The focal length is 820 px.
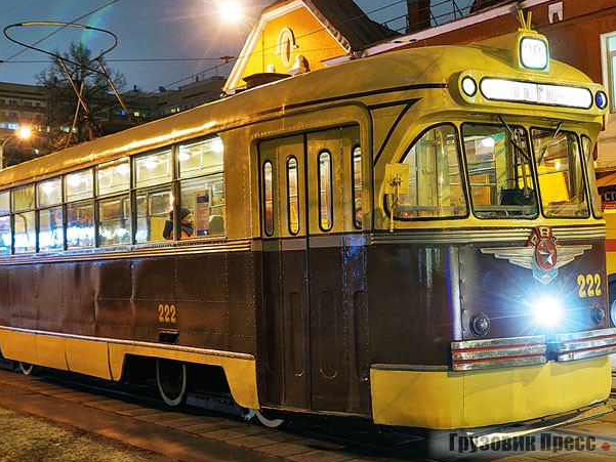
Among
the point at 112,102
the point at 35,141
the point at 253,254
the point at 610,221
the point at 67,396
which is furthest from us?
the point at 35,141

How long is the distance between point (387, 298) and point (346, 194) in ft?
3.14

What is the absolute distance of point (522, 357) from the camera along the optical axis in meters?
6.47

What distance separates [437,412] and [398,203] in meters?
1.66

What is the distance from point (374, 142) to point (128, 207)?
4.02 m

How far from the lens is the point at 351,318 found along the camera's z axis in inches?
271

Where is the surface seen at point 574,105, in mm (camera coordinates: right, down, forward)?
(2311, -1094, 7189)

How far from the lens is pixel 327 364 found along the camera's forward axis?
698 centimetres

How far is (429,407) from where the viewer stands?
6.29 m

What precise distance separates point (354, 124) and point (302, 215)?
3.15ft

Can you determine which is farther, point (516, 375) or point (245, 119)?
point (245, 119)

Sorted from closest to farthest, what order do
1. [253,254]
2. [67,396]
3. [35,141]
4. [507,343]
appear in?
[507,343] < [253,254] < [67,396] < [35,141]

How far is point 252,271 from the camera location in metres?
7.71

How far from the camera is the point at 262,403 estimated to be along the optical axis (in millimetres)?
7445

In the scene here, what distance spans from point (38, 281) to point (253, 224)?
5.56 m

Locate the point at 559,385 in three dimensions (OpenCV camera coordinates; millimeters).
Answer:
(2021, 1246, 6669)

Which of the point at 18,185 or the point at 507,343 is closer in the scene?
the point at 507,343

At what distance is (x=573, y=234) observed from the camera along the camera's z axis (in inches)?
279

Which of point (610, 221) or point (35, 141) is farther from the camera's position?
point (35, 141)

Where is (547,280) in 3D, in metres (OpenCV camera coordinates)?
(1.97, 0.40, 6.80)

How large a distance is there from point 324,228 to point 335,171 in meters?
0.51

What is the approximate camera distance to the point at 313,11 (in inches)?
1088

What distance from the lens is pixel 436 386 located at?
629cm
